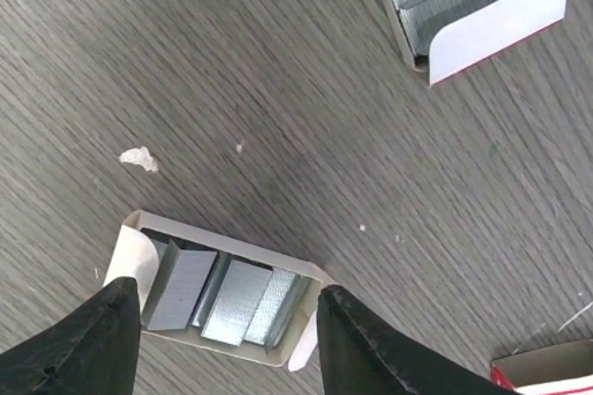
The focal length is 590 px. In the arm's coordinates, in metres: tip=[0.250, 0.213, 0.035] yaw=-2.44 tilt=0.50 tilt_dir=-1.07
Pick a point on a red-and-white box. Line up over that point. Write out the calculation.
Red-and-white box: pixel (568, 374)
Where the gripper would land: (222, 276)
Gap right in the image ≈ 0.112 m
Gap up in the image ≈ -0.041 m
Image right, in the arm's axes = (cos(yaw), sin(yaw)) = (cos(-2.44), sin(-2.44)) = (-0.764, -0.645)
Image up, in the arm's axes = (-sin(yaw), cos(yaw)) = (0.645, -0.764)
Move = gap right × image right + gap up × image up = 0.112 × (-0.764, -0.645) + (-0.041) × (0.645, -0.764) = (-0.112, -0.041) m
Target = tip + move = (0.250, 0.213) + (-0.112, -0.041) = (0.138, 0.172) m
Distance to move = √((-0.112)² + (-0.041)²) = 0.119 m
Lined up already (within 0.02 m)? 0.119 ≥ 0.02, so no
